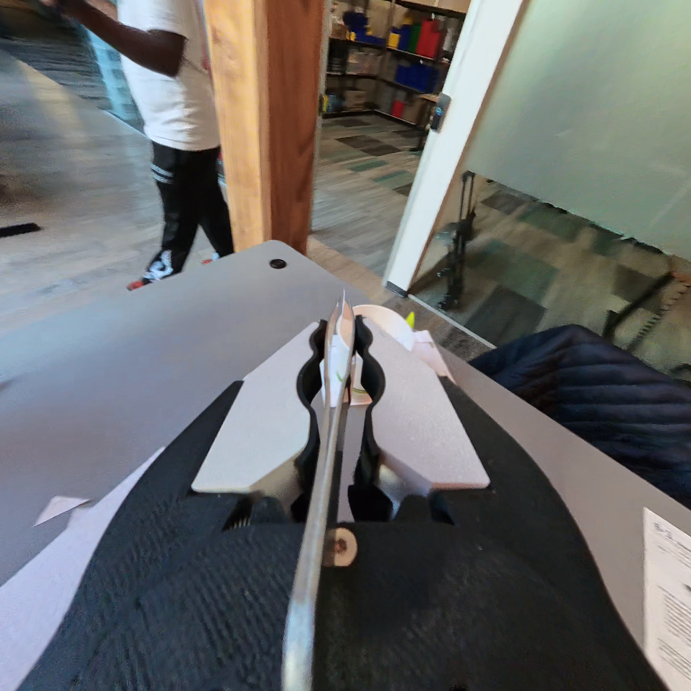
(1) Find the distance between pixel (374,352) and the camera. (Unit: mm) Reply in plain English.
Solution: Somewhere near 107 millimeters.
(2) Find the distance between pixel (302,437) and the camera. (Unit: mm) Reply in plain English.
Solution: Somewhere near 75 millimeters.
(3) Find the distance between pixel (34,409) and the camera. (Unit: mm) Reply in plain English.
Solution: Somewhere near 318 millimeters.
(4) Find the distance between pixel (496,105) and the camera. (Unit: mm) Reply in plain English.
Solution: Somewhere near 1416 millimeters.
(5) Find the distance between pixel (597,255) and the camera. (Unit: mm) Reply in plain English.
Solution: Somewhere near 3522 millimeters.
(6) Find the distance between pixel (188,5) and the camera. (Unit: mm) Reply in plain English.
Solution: Somewhere near 807 millimeters.
